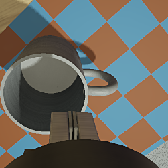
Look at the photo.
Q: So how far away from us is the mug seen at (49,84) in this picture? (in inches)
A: 11.6 in.
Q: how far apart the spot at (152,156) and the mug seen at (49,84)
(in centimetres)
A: 142.3 cm.
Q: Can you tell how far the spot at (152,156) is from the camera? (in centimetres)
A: 154.3 cm.
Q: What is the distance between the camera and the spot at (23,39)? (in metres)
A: 0.274 m.
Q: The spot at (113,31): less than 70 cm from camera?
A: Yes.
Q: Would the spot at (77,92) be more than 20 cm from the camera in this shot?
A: Yes.
